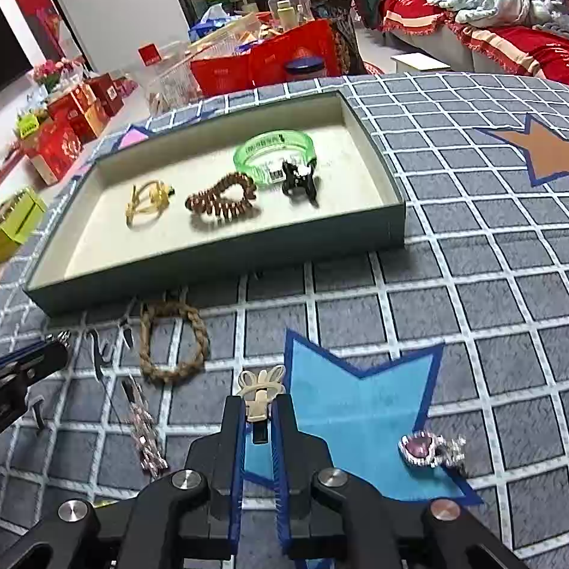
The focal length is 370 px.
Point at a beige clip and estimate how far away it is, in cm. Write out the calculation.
Position in the image: (265, 386)
Opposite edges: (238, 393), (282, 393)
Apparent size = 282 − 238 = 44 px
Real size ≈ 1.7 cm
Depth = focal length × real size / apparent size = 370 × 1.7 / 44 = 14.3 cm
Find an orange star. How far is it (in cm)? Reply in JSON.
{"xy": [549, 153], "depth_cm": 24.1}
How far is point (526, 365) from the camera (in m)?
0.155
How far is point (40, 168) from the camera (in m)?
1.839
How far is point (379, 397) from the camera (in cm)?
17.3
